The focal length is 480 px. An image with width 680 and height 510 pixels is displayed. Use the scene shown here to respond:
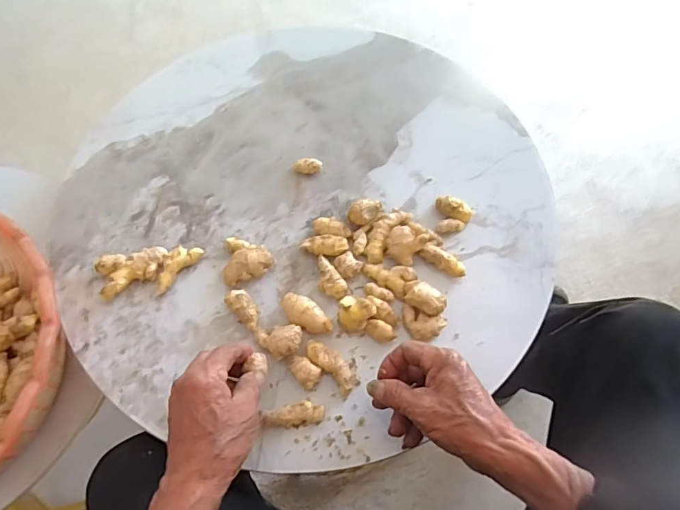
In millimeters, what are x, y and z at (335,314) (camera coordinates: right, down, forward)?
(-5, 64, 517)

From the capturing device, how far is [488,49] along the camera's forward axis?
1391 millimetres

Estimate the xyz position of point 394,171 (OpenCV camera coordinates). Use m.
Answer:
(0.067, -0.101, 0.589)

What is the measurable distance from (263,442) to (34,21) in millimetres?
1433

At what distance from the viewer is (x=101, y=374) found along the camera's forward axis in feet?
1.616

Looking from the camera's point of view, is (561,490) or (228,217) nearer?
(561,490)

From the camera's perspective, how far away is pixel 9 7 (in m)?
1.376

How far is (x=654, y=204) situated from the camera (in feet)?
3.757

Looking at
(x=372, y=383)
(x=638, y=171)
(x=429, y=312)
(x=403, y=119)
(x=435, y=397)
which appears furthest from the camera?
(x=638, y=171)

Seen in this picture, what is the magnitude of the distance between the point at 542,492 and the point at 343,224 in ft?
1.038

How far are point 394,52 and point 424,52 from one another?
42 millimetres

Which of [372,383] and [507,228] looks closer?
[372,383]

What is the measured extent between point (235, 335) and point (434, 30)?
1.213 metres

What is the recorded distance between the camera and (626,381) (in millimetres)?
449

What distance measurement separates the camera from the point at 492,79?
1.385m

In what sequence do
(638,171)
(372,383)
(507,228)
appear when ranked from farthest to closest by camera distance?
(638,171), (507,228), (372,383)

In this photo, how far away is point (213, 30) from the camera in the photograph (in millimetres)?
1312

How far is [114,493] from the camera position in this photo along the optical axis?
46.3 centimetres

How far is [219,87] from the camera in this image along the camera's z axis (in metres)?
0.662

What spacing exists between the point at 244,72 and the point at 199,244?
10.58 inches

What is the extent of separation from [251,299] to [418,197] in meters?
0.229

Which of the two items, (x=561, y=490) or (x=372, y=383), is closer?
(x=561, y=490)

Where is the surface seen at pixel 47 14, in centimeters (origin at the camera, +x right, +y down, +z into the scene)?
(-81.6, -67.1, 134.9)
